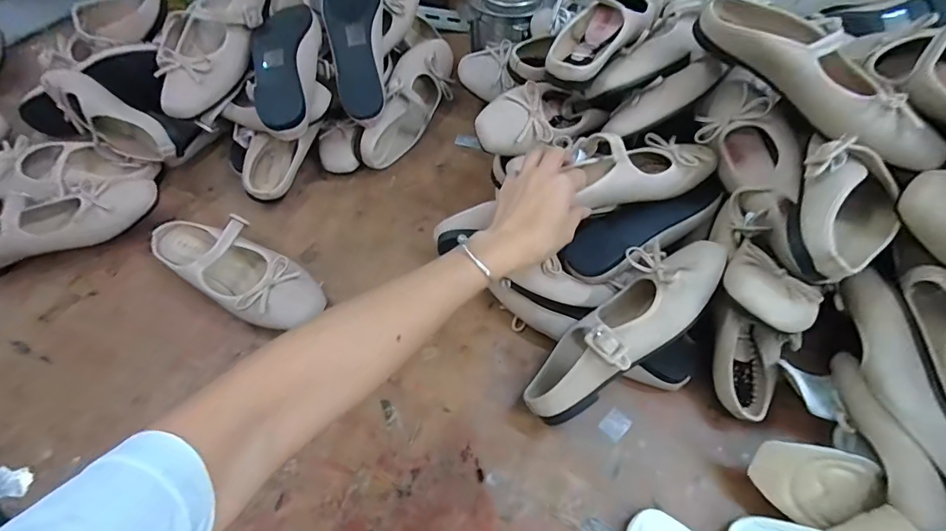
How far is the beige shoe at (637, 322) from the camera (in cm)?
41.6
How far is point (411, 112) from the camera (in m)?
0.59
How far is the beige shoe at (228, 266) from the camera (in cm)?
49.9
